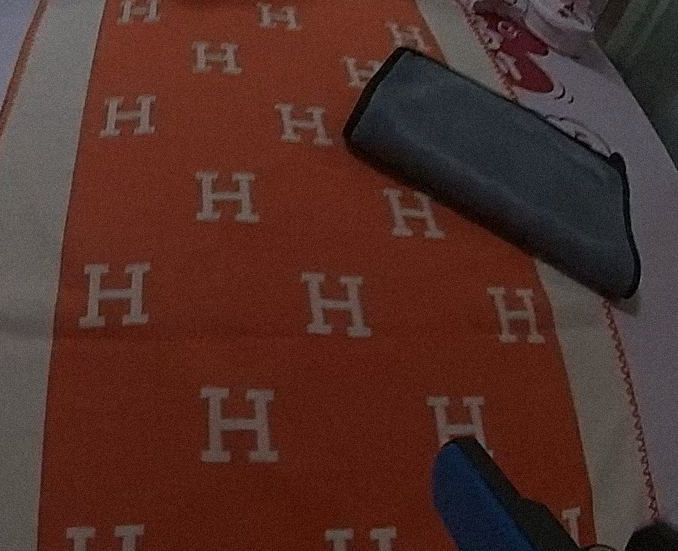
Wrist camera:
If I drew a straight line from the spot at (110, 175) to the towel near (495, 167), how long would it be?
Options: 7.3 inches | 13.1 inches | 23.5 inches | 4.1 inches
13.1 inches
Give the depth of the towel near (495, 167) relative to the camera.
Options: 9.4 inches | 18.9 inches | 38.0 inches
18.9 inches
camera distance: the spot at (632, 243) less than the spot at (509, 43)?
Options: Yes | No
Yes
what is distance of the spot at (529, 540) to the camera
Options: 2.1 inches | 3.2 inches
3.2 inches
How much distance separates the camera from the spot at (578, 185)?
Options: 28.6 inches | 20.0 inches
20.0 inches
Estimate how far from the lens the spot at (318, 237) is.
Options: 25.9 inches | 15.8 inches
15.8 inches
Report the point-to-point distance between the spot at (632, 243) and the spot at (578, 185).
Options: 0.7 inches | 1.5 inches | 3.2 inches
3.2 inches
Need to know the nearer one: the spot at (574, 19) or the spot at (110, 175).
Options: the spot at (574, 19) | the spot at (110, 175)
the spot at (110, 175)
